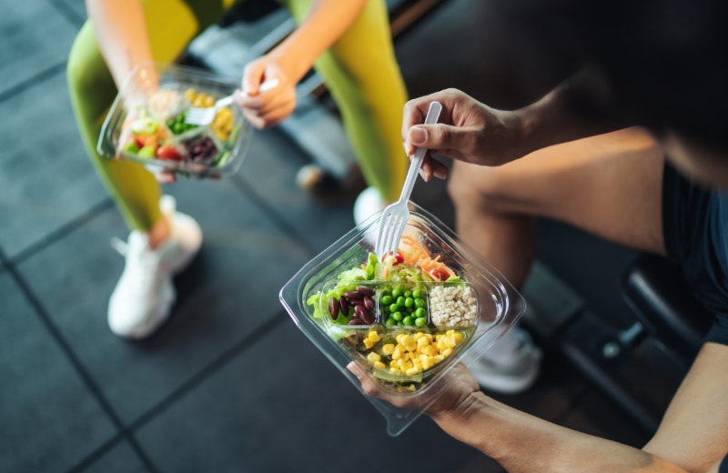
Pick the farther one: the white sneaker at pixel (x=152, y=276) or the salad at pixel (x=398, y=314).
the white sneaker
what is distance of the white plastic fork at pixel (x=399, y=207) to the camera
572 millimeters
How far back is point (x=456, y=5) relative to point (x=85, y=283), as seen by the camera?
282 millimeters
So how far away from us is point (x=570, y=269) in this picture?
1034 millimeters
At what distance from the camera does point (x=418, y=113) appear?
552 millimeters
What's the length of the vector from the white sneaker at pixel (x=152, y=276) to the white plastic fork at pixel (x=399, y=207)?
551 millimeters
